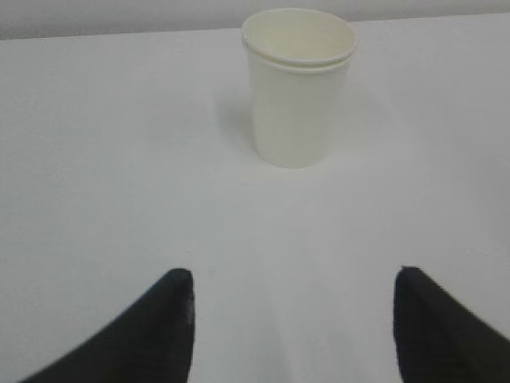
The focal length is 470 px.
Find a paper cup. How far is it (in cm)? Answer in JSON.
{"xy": [299, 49], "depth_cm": 32.4}
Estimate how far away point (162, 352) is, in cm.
9.5
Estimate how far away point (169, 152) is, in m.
0.329
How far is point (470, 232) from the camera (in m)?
0.286
